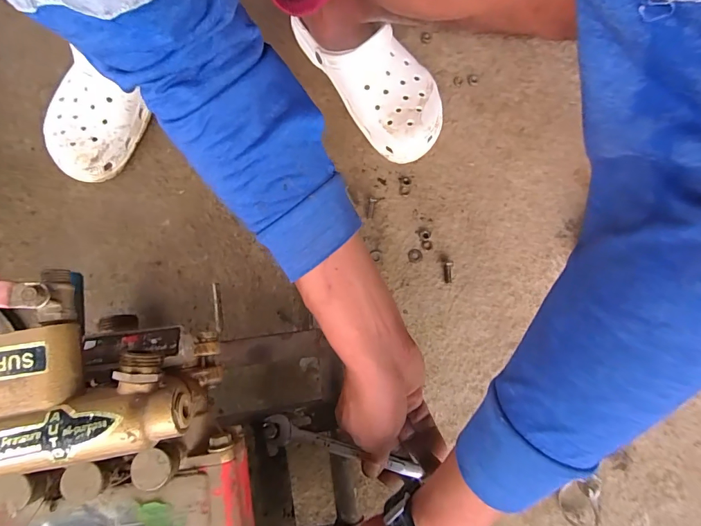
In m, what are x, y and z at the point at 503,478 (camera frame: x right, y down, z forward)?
(0.084, 0.118, 0.215)

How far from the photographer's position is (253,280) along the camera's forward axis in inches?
19.43

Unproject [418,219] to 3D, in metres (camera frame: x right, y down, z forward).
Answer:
(0.090, -0.057, 0.515)

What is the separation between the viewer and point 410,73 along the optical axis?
0.507 m

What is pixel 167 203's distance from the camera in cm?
51.3

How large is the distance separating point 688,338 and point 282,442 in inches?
12.95

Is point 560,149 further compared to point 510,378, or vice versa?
point 560,149

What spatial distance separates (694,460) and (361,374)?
0.464 metres

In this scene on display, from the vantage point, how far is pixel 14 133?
20.79 inches

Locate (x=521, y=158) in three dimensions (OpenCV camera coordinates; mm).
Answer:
(233, -142, 532)

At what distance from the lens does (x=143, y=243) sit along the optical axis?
0.501m

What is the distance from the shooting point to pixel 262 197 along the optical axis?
28.0 cm

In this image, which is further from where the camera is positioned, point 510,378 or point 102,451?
point 510,378

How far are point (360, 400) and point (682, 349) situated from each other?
208 millimetres

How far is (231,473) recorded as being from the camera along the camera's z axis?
9.72 inches

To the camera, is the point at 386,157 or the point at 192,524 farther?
the point at 386,157

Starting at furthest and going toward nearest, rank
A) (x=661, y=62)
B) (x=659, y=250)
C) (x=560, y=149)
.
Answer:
(x=560, y=149)
(x=659, y=250)
(x=661, y=62)

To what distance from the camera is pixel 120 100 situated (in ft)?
1.580

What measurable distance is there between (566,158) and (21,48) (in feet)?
2.526

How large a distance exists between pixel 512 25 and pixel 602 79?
0.266 ft

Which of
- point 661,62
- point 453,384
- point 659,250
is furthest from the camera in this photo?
point 453,384

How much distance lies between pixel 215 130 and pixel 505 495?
11.33 inches

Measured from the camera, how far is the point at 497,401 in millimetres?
229
